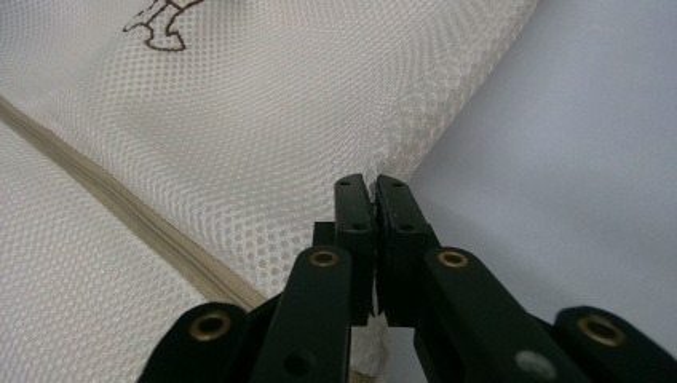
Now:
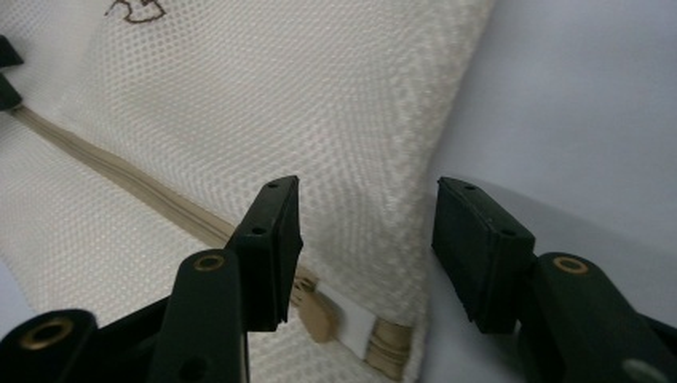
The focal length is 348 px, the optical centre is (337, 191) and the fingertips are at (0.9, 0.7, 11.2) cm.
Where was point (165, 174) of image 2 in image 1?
[146, 191]
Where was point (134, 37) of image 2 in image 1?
[150, 61]
